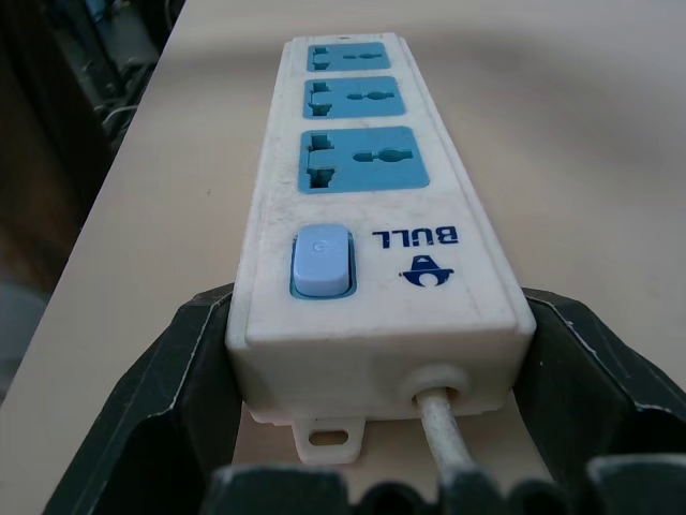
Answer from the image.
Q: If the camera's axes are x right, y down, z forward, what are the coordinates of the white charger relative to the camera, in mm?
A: (7, 7, 77)
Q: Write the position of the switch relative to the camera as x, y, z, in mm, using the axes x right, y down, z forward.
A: (-3, -1, 81)
